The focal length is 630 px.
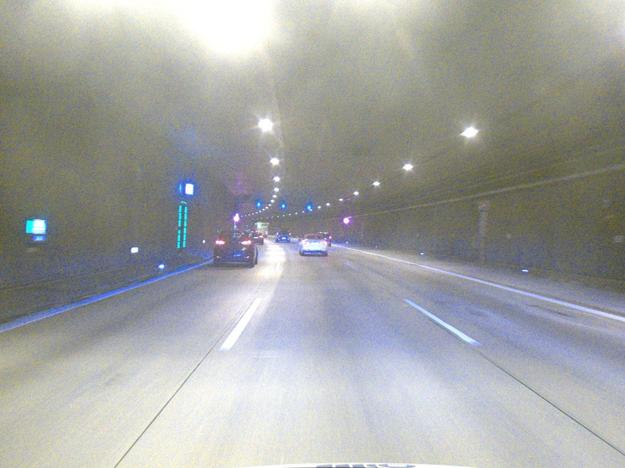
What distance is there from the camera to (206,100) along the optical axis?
734 inches

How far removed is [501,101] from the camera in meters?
16.6

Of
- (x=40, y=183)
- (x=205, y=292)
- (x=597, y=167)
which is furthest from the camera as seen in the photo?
(x=597, y=167)

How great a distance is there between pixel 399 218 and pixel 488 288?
39.4 m

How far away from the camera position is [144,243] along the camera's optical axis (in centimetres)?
2516

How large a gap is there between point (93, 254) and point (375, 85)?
9688 mm

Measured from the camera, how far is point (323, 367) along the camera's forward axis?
23.7ft

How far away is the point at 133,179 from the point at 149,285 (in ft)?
18.2

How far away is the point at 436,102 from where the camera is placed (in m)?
17.2

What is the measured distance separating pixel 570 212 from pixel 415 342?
1644cm

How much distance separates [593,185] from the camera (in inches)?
842

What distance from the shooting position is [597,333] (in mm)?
9846

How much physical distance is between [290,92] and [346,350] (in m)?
9.99

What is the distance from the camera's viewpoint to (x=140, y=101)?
1926 cm

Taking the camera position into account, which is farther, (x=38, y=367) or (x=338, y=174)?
(x=338, y=174)

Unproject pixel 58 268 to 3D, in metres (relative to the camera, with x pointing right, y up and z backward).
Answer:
(-6.46, -0.84, -16.30)

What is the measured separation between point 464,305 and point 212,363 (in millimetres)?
7667

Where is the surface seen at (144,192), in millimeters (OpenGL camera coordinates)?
(-6523, 1523, -24695)

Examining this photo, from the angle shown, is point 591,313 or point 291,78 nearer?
point 591,313

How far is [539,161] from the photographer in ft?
86.2

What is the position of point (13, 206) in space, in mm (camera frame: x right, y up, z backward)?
(-6340, 556, -13589)

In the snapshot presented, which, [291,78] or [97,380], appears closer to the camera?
[97,380]

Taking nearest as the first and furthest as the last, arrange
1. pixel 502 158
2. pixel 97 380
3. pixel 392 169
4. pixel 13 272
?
pixel 97 380, pixel 13 272, pixel 502 158, pixel 392 169
